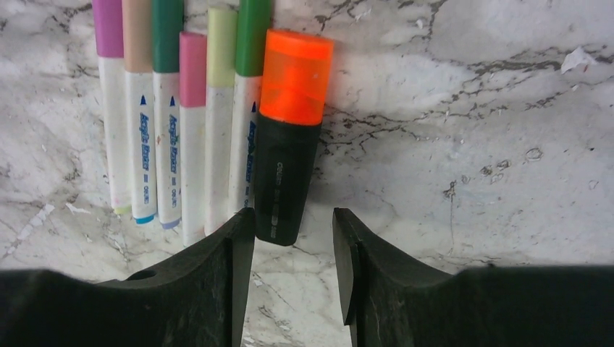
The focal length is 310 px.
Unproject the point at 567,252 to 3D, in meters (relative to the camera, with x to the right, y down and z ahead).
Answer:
(0.124, 0.037, 0.149)

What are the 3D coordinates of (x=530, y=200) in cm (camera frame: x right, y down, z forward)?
(10.0, 1.1, 14.0)

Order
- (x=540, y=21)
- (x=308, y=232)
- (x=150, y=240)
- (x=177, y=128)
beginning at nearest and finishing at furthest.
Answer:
1. (x=540, y=21)
2. (x=177, y=128)
3. (x=308, y=232)
4. (x=150, y=240)

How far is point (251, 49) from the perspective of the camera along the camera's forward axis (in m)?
0.124

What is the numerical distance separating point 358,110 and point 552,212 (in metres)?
0.100

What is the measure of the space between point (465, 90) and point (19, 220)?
0.982ft

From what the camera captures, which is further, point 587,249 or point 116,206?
point 116,206

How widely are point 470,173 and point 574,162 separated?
3.9 centimetres

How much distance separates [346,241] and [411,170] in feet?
0.191

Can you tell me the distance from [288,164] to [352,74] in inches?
1.85

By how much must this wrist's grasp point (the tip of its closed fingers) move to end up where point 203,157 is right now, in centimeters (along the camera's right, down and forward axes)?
(-4.5, -2.7, 0.5)

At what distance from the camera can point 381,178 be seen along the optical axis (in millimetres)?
150

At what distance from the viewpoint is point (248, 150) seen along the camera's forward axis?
0.482 feet

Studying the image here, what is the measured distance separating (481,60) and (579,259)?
0.111m

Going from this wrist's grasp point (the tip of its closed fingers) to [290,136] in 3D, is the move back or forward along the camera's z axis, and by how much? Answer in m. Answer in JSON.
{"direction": "back", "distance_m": 0.018}

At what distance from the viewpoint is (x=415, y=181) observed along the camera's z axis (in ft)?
0.484

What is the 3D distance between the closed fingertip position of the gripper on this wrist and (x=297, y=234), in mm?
25

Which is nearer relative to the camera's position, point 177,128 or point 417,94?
point 417,94

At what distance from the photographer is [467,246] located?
0.522 ft

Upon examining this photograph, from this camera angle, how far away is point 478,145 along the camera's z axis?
0.133 m

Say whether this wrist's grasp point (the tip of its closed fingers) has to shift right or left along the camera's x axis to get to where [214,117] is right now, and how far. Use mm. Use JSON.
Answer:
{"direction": "left", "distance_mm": 35}

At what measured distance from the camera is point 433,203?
0.151 m

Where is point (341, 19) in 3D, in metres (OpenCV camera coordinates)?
(0.012, -0.060, 0.121)

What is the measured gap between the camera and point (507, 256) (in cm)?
15.7

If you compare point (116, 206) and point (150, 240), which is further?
point (150, 240)

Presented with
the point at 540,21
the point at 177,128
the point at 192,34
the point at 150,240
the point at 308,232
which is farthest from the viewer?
the point at 150,240

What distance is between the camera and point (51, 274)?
0.113ft
